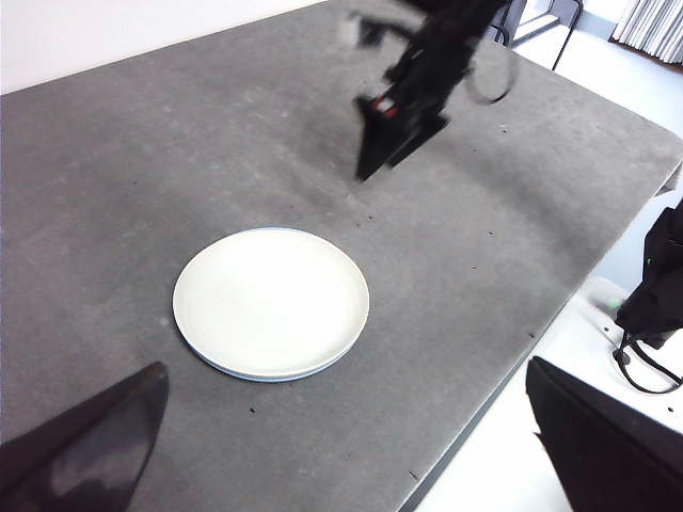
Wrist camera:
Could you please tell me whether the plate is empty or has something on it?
It is empty.
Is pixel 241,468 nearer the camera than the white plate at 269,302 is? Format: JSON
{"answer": true}
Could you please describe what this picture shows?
A pale plate sits on a grey table, with a blurry black robotic gripper or similar device above the far side and dark gripper fingers at the bottom corners.
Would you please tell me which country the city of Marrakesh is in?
Morocco
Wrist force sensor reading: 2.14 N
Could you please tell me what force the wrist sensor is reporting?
2.14 N
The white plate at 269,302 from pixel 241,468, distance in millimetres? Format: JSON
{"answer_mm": 173}
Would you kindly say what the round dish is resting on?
The round dish is resting on a dark grey tabletop.
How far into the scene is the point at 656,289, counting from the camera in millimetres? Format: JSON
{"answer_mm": 501}
